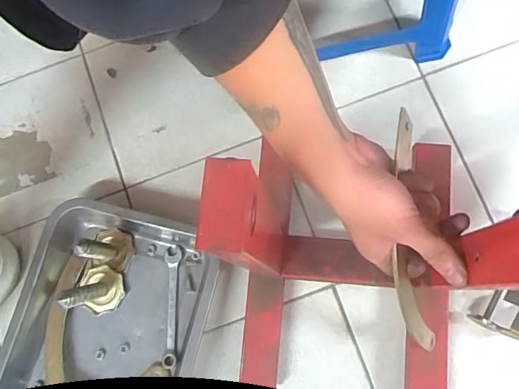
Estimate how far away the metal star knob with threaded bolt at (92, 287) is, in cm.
53.4
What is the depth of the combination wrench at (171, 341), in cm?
56.6
